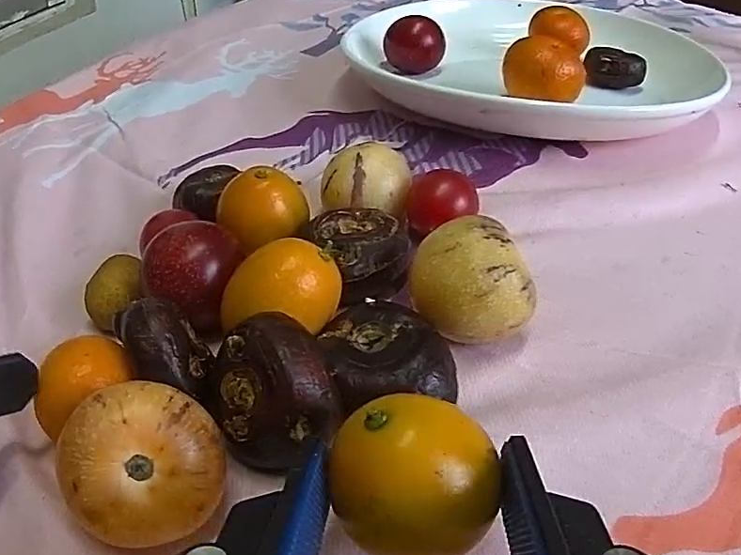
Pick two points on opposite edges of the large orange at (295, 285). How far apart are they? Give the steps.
True size ≈ 3.6 cm
Endpoints: (226, 284), (341, 287)
Size in the image = √((341 - 226)² + (287 - 284)²) = 115 px
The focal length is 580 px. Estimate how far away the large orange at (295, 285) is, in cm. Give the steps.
Depth = focal length · true size / size in the image = 580 · 3.6 / 115 = 18.2 cm
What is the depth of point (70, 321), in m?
0.202
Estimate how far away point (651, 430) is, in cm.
15.9
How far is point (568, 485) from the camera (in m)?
0.147
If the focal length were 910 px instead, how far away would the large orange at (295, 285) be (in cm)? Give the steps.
Depth = focal length · true size / size in the image = 910 · 3.6 / 115 = 28.5 cm
